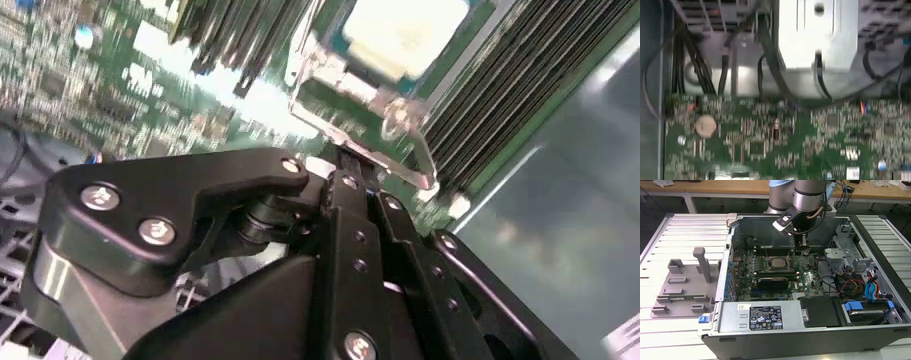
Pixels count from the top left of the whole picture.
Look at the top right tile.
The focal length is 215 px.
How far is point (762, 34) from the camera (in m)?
0.14
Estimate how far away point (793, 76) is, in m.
0.22
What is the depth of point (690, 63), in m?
0.22
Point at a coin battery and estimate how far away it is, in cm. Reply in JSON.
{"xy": [705, 125], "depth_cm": 20.2}
